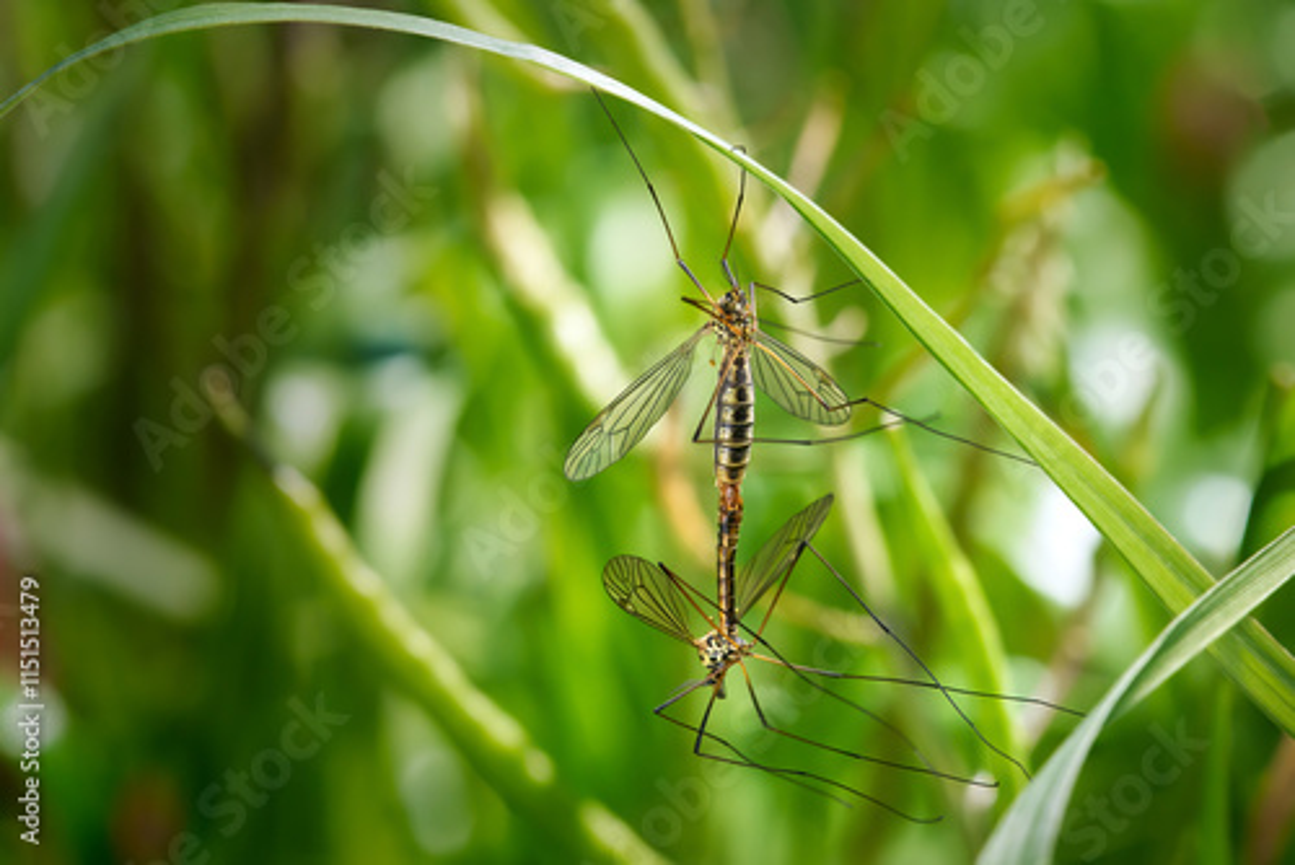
Q: camera to the mating pair of crane flies distance pls
(A) 0.030 m (B) 0.127 m (C) 0.061 m
A: B
Q: Looking at this photo, is the surface at (1, 672) farther from the camera than the crane fly located at (729, 392)?
(A) Yes (B) No
A: A
Q: What is the depth value of the surface at (185, 350)?
(A) 0.386 m (B) 0.198 m (C) 1.476 m (D) 0.755 m
A: B
